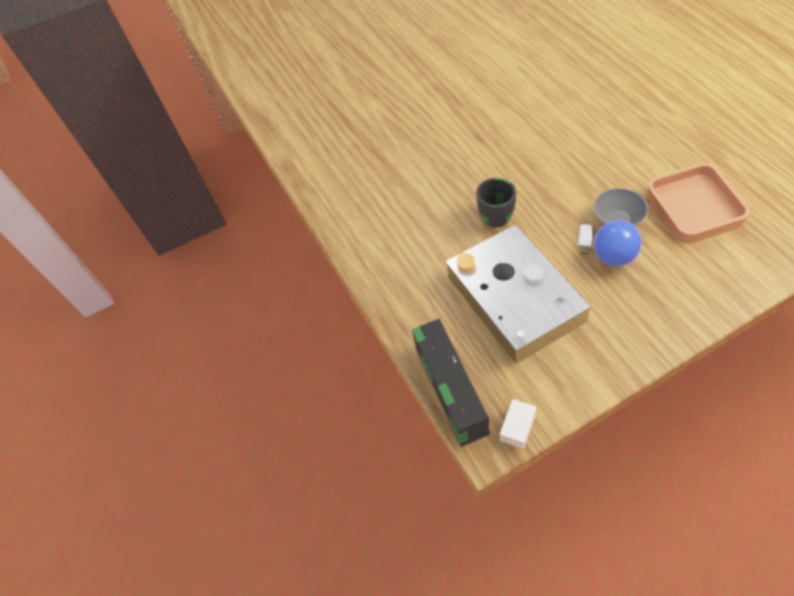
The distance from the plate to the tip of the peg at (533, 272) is 0.9 cm.
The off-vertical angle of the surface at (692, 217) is 90°.
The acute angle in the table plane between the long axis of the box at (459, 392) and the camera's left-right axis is 70°.
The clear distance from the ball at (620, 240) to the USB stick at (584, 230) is 1.2 cm.
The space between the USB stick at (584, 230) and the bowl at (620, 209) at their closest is 1.6 cm.
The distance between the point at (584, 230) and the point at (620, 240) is 9.1 cm.
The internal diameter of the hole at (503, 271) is 3.3 cm.
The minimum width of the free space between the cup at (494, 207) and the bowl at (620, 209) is 11.9 cm.
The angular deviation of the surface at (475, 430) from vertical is 1°.
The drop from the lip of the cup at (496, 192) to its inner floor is 5.2 cm.
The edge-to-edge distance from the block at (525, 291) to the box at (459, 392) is 6.2 cm.
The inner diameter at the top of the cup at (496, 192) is 5.3 cm.
